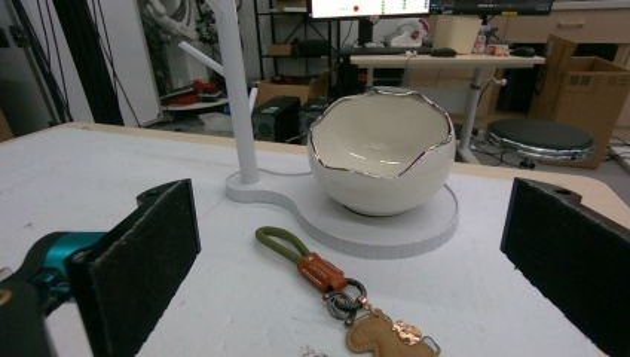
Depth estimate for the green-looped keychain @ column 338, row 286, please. 238 mm
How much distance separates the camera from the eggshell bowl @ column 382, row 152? 353 mm
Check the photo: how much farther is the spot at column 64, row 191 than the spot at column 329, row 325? 176 mm
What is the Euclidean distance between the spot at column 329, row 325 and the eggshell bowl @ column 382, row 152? 196 mm
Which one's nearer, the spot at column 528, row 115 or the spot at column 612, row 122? The spot at column 612, row 122
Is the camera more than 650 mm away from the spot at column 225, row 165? No
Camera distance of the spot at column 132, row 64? 2411 mm
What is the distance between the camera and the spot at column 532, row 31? 2094 mm
